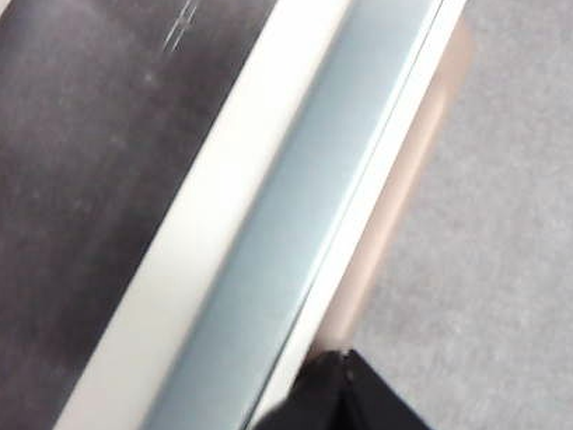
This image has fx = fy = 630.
farther one between the point at (x=81, y=109) and the point at (x=261, y=212) = the point at (x=81, y=109)
distance camera to the point at (x=72, y=325) = 22.3 cm
deeper object, the point at (x=322, y=81) vs the point at (x=496, y=98) = the point at (x=496, y=98)
